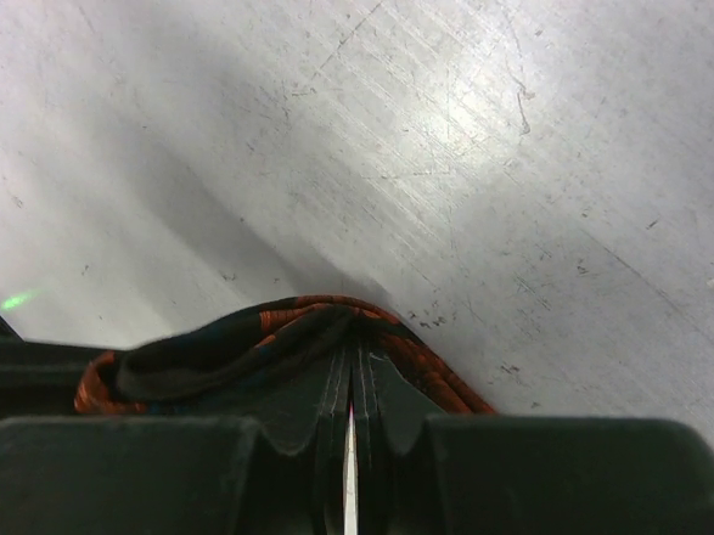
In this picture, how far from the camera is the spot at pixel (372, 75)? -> About 4.5 inches.
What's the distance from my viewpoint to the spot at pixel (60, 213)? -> I'd say 8.7 inches.
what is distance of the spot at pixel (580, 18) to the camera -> Roughly 3.5 inches.
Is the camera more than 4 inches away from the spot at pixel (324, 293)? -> Yes.
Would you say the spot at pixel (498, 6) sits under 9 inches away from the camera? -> Yes.
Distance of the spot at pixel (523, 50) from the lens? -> It's about 3.8 inches away.
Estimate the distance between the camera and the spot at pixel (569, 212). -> Somewhere near 4.1 inches.
